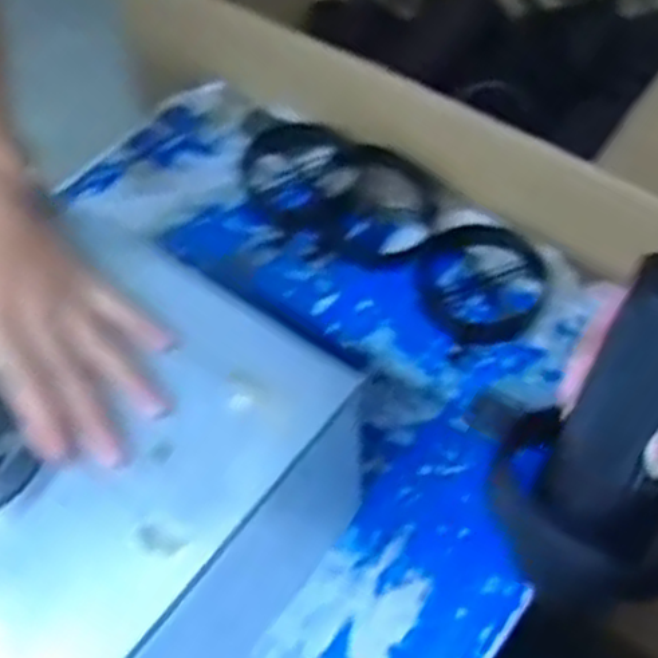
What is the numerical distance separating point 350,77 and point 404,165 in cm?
8.2

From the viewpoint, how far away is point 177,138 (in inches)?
33.89

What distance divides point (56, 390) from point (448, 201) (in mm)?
406

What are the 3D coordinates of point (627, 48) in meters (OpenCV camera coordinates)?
(0.353, -0.332, 1.140)

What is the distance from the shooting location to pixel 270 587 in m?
0.632

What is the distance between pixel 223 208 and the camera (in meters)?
0.802

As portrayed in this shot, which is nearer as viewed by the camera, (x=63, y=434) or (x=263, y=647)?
(x=63, y=434)

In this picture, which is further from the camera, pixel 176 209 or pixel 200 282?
pixel 176 209

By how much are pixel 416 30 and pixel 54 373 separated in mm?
877

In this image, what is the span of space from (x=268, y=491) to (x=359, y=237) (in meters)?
0.312

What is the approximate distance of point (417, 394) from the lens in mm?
705

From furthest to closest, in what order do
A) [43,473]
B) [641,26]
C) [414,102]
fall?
[641,26], [414,102], [43,473]

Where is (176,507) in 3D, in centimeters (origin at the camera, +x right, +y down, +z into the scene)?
(-7.5, 8.8, 49.1)

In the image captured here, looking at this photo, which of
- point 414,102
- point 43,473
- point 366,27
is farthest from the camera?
point 366,27

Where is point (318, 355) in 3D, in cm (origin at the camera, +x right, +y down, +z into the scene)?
(-0.6, 1.5, 53.5)

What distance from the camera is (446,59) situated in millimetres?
1264

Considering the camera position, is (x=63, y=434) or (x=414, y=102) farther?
(x=414, y=102)

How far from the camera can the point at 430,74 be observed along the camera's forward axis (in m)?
1.283

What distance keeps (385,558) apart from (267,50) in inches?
16.79

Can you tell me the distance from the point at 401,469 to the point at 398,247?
18.7 centimetres

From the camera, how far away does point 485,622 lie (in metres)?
0.604

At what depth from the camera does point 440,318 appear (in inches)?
29.18

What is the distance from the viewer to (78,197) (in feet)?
2.685
